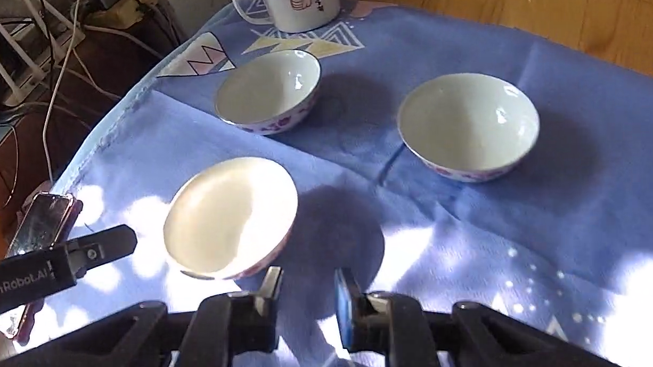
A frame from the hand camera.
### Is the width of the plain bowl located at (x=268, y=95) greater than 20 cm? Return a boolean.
False

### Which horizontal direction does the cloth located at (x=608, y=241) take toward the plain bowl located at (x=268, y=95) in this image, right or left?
left

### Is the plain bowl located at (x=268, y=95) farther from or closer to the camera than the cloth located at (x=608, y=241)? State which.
farther

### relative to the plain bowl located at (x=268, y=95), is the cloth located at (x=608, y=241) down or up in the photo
down

